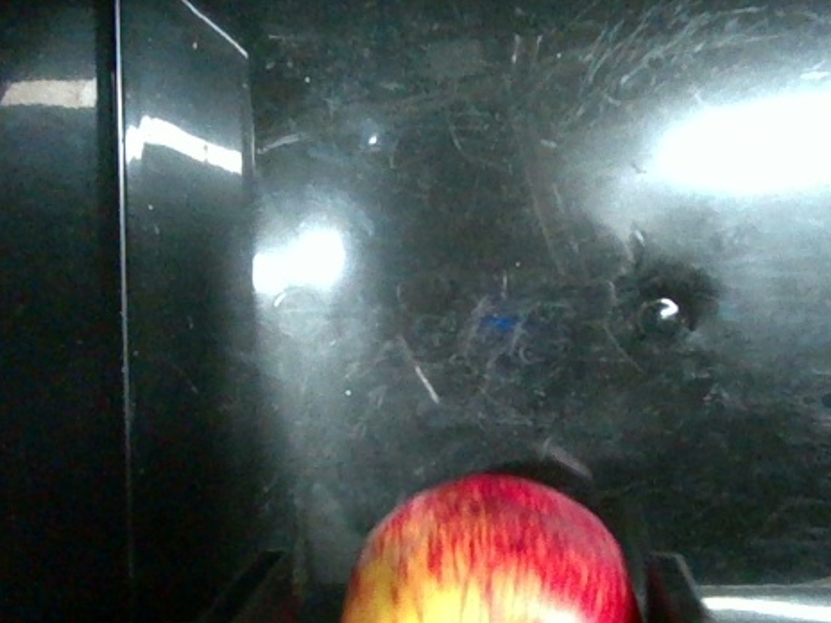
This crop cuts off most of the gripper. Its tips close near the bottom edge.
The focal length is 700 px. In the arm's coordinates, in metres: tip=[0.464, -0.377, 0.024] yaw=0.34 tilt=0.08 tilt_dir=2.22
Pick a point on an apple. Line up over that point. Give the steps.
Apple: at (488, 620)
Where the gripper would land: (469, 603)
Error right in the image ≈ 0.008 m
Error up in the image ≈ 0.014 m, ignoring height (the point only appears below the landing spot because of the viewpoint)
Image right, in the arm's axes = (cos(yaw), sin(yaw)) = (cos(0.34), sin(0.34)) = (0.943, 0.333)
Image up, in the arm's axes = (-sin(yaw), cos(yaw)) = (-0.333, 0.943)
Move = error right × image right + error up × image up = 0.008 × (0.943, 0.333) + 0.014 × (-0.333, 0.943) = (0.003, 0.016) m
Goal = tip + move = (0.464, -0.377) + (0.003, 0.016) = (0.467, -0.361) m
Distance to move = √(0.003² + 0.016²) = 0.016 m
Lined up already (within 0.02 m)? 0.016 < 0.02, so yes
